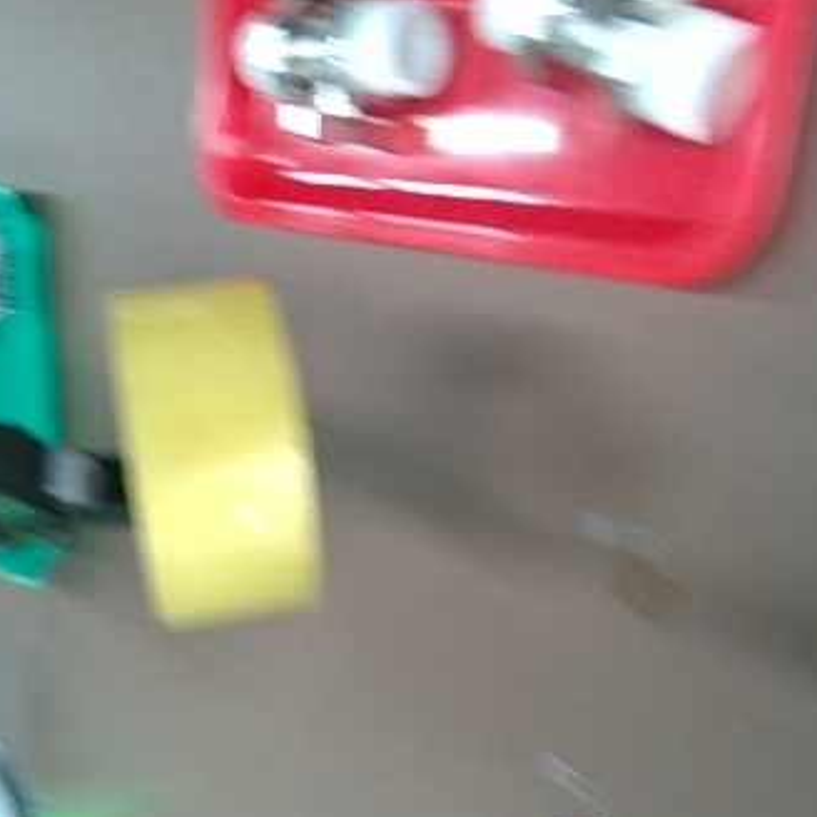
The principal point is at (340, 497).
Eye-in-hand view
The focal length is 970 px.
<question>Tell me the x, y and z of the tape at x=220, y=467 as seen from the camera, in millimeters, with x right, y down, z forward.</question>
<answer>-38, -10, 305</answer>
